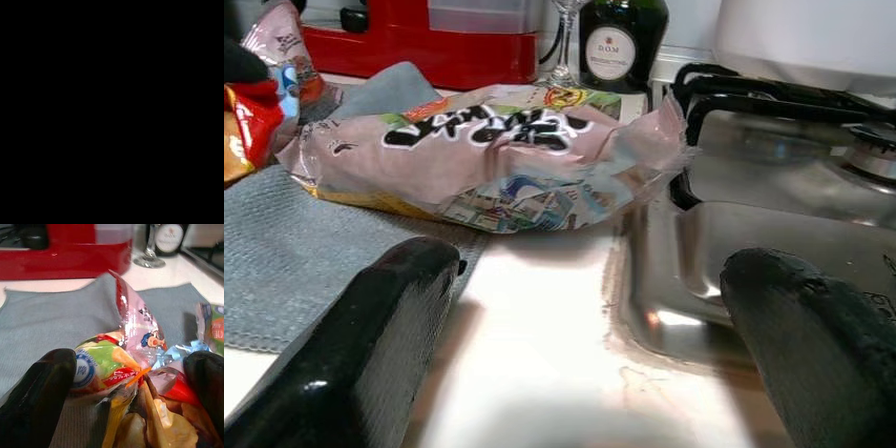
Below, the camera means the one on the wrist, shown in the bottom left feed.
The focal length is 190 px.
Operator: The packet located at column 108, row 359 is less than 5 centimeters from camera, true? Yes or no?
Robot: No
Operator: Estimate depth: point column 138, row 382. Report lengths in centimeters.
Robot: 9.4 centimeters
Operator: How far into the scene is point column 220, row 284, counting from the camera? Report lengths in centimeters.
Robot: 29.1 centimeters
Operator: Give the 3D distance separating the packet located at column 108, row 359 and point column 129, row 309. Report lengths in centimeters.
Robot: 3.8 centimeters
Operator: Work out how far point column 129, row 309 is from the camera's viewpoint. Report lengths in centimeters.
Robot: 12.0 centimeters
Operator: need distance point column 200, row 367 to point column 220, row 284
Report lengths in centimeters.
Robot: 26.0 centimeters
